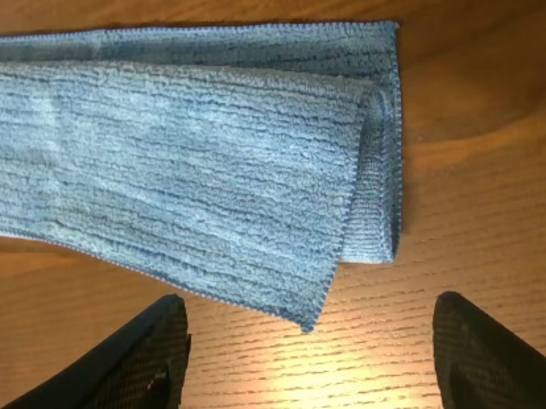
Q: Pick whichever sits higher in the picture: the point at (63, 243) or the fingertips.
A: The point at (63, 243).
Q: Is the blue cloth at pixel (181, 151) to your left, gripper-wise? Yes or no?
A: Yes.
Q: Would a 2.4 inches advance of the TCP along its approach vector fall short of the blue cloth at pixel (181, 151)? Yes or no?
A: Yes.
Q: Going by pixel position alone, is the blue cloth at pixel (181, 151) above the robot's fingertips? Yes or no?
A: Yes.
